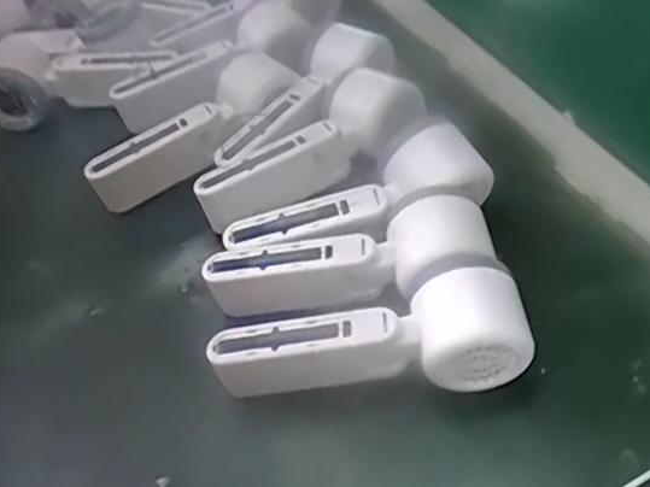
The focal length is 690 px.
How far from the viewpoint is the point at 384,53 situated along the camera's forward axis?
1.749 ft

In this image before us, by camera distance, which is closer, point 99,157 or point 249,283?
point 249,283

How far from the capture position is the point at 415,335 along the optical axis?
1.194ft

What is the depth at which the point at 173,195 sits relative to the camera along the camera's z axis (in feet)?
1.737

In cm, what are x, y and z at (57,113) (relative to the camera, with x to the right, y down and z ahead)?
(-22.4, -10.8, 58.2)

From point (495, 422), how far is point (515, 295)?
68mm

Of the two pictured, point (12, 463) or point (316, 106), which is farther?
point (316, 106)

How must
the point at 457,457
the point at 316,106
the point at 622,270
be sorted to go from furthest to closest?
the point at 316,106 → the point at 622,270 → the point at 457,457

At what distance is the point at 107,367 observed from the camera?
1.394ft

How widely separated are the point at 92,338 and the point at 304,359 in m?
0.150

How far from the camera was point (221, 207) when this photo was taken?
0.453 m

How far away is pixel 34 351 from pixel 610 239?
0.361 m

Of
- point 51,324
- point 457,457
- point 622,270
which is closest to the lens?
point 457,457

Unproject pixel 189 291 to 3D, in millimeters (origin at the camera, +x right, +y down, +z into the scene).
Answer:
(-87, 31, 447)

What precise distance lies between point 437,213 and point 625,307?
11.8 centimetres

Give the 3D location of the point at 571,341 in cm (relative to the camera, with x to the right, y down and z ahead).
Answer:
(13.7, 5.5, 37.9)

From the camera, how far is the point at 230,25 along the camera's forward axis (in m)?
0.580

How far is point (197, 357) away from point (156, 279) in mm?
67

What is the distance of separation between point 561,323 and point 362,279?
11.6cm

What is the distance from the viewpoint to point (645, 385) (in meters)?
0.357

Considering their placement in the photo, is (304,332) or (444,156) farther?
(444,156)

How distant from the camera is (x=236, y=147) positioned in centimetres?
47.2

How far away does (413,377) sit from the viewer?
38.7cm
